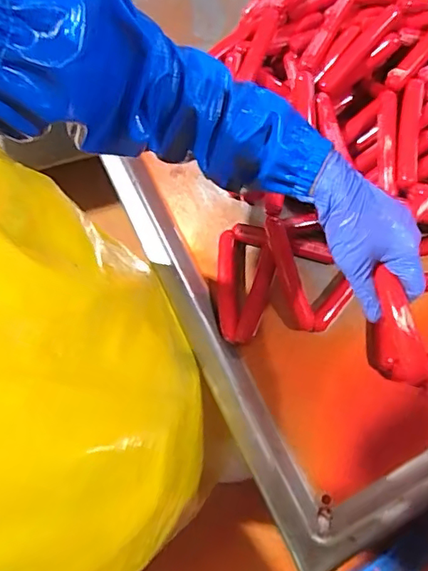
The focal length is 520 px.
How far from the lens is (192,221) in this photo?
2.280 feet

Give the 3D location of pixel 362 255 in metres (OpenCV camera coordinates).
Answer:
(0.132, -0.027, 0.448)

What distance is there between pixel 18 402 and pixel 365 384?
44.8 cm

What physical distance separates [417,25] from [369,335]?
404mm

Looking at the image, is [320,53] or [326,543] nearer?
[326,543]

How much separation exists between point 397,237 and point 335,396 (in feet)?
0.838

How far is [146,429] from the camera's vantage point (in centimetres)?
44.3

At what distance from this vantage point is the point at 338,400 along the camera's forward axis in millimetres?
624

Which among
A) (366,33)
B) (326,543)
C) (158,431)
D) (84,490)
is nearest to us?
(84,490)

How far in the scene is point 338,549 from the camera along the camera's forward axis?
56.7 centimetres

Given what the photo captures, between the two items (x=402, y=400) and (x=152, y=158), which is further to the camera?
(x=152, y=158)

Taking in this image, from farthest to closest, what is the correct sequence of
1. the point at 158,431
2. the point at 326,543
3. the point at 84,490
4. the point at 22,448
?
the point at 326,543
the point at 158,431
the point at 84,490
the point at 22,448

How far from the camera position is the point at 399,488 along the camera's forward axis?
0.574m

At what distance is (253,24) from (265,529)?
3.751 ft

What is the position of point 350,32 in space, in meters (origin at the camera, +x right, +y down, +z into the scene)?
(0.180, -0.334, 0.639)

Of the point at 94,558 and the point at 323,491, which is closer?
the point at 94,558

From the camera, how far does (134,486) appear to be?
41.2 cm

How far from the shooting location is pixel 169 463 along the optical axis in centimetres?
48.8

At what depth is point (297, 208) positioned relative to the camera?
0.674m

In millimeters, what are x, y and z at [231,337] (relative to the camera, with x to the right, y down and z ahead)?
(23, 59, 634)

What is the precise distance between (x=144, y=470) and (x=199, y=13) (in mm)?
710

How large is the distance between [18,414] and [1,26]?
0.219 meters

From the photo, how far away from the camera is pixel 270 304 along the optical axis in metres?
0.652
